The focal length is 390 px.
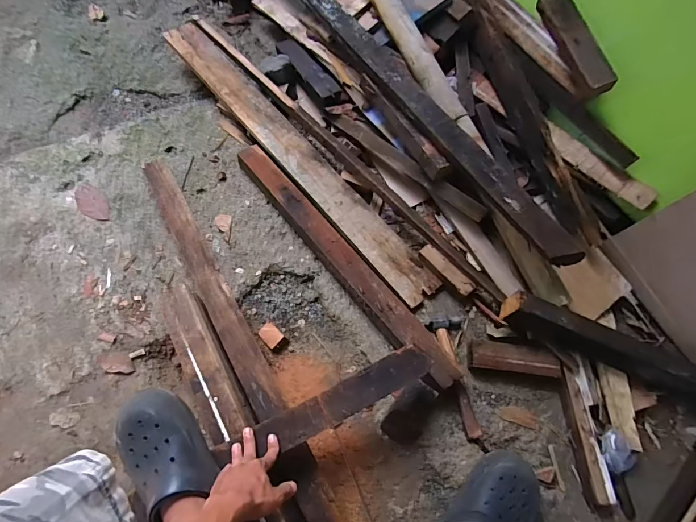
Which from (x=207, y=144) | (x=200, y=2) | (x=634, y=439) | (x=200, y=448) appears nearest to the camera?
(x=200, y=448)

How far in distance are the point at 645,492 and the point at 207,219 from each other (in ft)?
3.53

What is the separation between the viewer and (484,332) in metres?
0.87

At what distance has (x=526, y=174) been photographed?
3.301 ft

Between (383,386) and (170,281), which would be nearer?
(383,386)

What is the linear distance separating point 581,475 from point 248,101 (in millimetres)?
1136

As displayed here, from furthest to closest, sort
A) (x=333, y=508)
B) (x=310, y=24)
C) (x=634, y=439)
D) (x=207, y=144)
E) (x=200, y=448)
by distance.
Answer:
1. (x=310, y=24)
2. (x=207, y=144)
3. (x=634, y=439)
4. (x=333, y=508)
5. (x=200, y=448)

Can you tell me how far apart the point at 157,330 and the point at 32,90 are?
34.17 inches

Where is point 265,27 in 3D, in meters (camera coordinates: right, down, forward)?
(-0.274, -0.757, 1.270)

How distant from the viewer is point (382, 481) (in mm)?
728

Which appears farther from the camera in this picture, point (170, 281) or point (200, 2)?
point (200, 2)

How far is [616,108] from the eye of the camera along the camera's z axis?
0.96 metres

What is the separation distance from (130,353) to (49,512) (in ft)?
1.75

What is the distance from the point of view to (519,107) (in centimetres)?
95.3

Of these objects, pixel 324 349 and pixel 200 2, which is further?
pixel 200 2

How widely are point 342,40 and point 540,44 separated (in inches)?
18.88

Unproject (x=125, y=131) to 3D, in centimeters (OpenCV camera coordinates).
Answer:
(-61.5, -35.3, 103.1)

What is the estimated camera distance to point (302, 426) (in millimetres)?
628

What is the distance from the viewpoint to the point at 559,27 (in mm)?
930

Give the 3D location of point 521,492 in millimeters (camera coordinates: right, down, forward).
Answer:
(295, 400, 676)

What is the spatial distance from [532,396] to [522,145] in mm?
574

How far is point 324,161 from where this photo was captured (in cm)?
99.4

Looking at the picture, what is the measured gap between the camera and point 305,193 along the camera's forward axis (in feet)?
3.09
